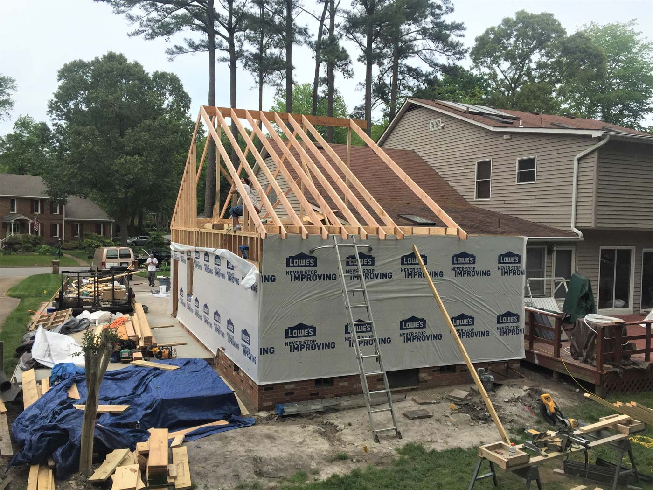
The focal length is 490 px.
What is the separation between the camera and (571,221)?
13.2 m

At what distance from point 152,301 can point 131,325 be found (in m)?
5.85

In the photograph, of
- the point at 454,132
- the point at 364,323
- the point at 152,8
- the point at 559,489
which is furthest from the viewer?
the point at 152,8

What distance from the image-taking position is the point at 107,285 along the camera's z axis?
17.2 meters

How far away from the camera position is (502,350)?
382 inches

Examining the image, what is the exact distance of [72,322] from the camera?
12.9 m

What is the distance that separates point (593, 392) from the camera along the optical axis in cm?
889

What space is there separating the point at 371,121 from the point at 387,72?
3808mm

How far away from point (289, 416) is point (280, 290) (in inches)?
79.1

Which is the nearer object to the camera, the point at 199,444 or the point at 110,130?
the point at 199,444

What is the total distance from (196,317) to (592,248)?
441 inches

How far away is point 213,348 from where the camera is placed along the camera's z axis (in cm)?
1080

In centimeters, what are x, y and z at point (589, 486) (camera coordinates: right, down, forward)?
(305, 279, 563)

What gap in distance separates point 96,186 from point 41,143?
297 inches

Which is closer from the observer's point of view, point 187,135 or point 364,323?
point 364,323

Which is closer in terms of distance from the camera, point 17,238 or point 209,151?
point 209,151

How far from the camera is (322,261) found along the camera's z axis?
320 inches

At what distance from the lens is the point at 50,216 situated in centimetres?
4438

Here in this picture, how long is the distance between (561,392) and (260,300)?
5.80m

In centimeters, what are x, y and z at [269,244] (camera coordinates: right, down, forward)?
(-91, 0, 778)

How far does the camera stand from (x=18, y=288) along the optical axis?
20.2 m

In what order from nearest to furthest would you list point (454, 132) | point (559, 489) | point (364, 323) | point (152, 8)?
point (559, 489) → point (364, 323) → point (454, 132) → point (152, 8)

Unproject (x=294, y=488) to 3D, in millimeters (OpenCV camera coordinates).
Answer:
(-367, 2753, 5500)
